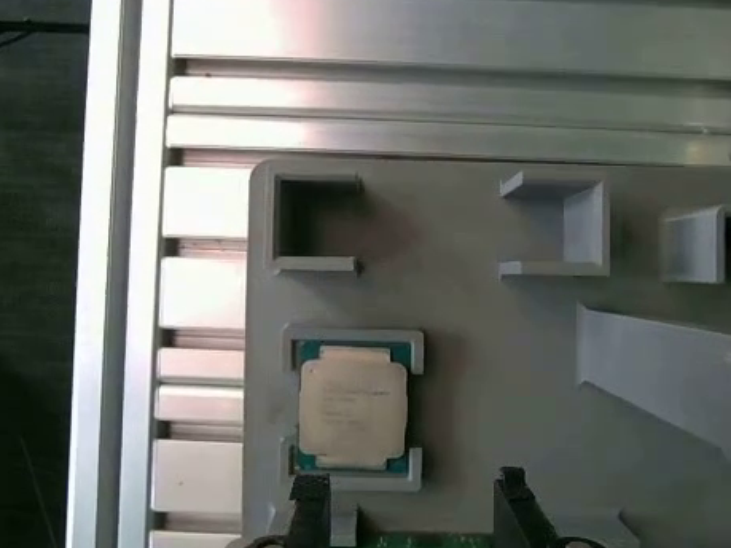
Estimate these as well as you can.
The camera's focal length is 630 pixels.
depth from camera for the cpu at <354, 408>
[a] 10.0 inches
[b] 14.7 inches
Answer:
[a] 10.0 inches
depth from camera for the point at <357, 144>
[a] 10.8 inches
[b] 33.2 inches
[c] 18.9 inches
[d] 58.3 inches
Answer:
[a] 10.8 inches
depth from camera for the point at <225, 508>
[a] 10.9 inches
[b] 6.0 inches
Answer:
[a] 10.9 inches
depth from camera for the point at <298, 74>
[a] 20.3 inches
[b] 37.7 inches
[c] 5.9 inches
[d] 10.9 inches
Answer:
[d] 10.9 inches
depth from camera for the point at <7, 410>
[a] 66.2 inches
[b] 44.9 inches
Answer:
[b] 44.9 inches
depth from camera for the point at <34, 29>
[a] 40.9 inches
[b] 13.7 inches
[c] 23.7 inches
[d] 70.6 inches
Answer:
[a] 40.9 inches
